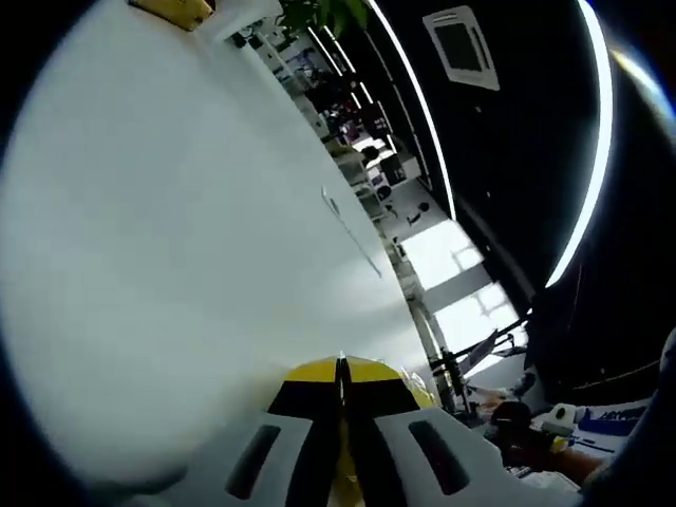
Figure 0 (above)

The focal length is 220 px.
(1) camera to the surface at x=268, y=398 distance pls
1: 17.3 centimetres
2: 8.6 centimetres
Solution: 2
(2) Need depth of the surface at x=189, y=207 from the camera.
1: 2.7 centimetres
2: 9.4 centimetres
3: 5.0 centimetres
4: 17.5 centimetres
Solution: 2
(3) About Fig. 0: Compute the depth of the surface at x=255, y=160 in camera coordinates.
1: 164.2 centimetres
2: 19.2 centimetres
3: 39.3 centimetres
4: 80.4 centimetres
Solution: 2
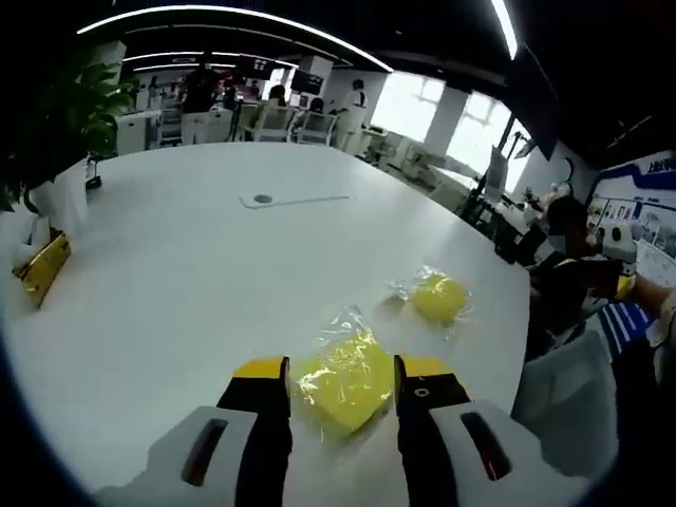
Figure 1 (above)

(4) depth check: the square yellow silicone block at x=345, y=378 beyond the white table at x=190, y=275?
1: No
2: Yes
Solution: 1
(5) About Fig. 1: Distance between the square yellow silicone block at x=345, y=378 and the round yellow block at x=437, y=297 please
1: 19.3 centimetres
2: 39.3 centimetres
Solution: 1
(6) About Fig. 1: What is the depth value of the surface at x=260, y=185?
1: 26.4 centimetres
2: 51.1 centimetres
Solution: 2
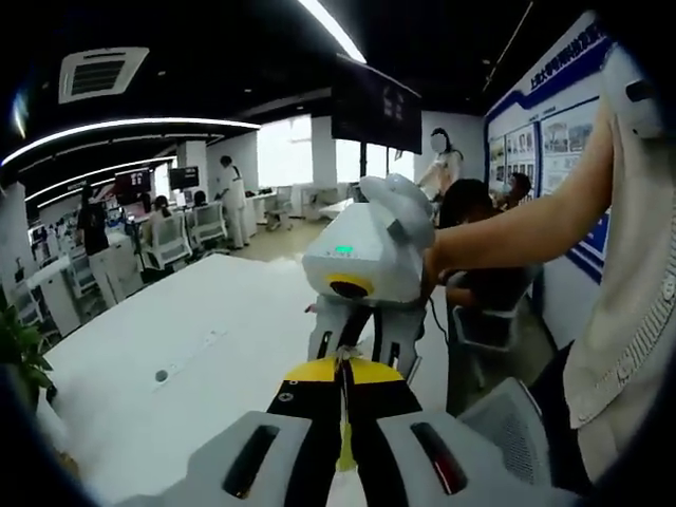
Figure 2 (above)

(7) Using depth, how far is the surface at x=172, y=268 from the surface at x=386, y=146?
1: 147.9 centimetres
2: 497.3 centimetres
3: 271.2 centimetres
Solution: 3
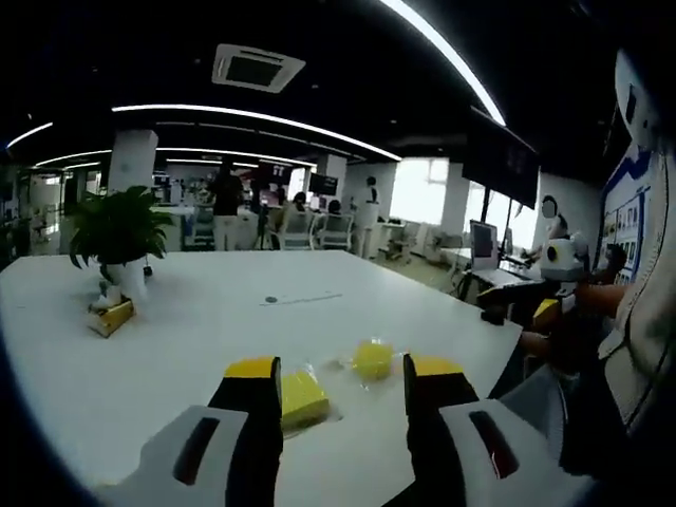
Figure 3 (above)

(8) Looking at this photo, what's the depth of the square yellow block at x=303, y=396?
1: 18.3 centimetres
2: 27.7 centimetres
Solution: 2
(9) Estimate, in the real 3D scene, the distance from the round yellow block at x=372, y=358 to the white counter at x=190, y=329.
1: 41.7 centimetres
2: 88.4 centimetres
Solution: 1
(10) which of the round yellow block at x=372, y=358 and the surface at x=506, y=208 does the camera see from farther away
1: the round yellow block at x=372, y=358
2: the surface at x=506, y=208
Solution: 2
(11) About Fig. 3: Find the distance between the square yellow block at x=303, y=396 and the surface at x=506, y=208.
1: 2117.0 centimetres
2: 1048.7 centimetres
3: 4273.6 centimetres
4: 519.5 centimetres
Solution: 4
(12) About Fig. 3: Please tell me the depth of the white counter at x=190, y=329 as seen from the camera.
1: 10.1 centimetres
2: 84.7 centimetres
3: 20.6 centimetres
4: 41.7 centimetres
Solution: 4
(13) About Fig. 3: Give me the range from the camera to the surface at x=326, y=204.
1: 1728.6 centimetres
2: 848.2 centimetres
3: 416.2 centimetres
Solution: 3
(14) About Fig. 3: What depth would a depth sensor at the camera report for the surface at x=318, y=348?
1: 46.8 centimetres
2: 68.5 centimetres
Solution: 1
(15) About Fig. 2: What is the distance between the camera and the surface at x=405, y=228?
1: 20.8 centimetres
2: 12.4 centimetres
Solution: 2
